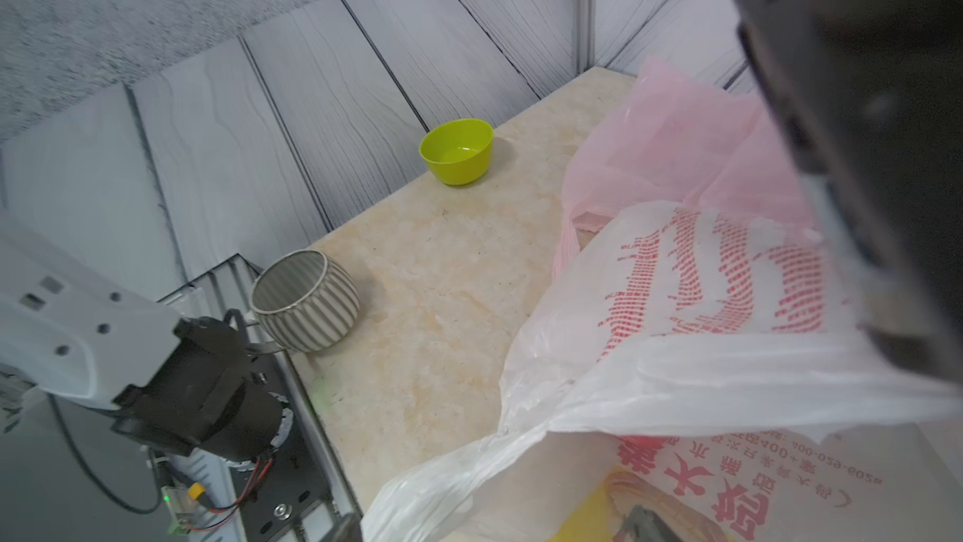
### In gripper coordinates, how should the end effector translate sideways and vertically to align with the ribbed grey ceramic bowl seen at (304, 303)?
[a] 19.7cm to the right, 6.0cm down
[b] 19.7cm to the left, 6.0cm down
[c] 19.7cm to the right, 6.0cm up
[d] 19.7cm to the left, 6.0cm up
b

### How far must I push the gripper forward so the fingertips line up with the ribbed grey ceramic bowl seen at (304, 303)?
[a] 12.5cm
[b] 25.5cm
b

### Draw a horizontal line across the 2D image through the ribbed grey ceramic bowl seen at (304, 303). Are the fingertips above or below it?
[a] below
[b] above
a

